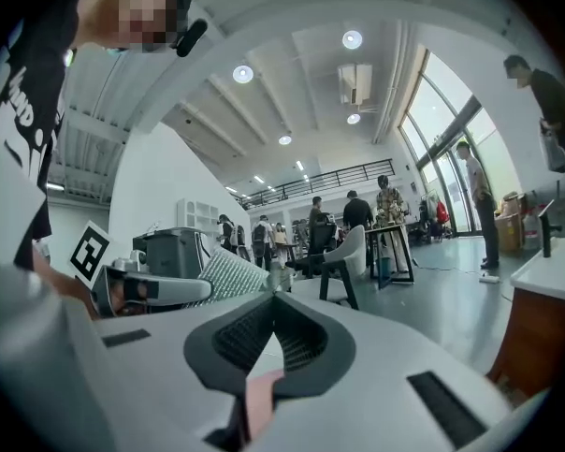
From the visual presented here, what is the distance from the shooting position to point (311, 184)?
217.91 inches

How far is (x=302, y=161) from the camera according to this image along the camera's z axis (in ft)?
18.232

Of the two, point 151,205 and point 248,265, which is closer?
point 248,265

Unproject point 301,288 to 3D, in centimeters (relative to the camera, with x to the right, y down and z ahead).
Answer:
(12.6, 40.7, 86.7)

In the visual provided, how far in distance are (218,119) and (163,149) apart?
2.771m

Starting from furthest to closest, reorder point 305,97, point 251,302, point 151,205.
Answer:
1. point 305,97
2. point 151,205
3. point 251,302

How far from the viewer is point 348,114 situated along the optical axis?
4142 millimetres

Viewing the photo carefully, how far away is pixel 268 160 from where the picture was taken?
227.11 inches

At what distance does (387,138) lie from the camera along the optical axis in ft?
13.698

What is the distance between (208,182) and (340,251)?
3.461 metres

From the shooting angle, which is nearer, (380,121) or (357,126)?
(380,121)

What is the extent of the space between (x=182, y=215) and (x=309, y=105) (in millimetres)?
5031

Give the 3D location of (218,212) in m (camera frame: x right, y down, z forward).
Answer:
(-1.580, -0.321, 3.269)

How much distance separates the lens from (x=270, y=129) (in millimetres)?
4741

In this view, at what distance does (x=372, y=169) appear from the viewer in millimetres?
4724

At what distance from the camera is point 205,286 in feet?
0.484

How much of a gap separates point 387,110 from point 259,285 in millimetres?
5869

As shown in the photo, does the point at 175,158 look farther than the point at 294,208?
No

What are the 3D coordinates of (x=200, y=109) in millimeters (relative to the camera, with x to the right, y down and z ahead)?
(-2520, -3642, 3196)

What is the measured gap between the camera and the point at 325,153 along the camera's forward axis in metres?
5.267

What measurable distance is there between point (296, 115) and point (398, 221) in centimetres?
476.4

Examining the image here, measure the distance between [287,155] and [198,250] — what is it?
5.425 m

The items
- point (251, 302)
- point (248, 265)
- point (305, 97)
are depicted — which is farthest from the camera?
point (305, 97)
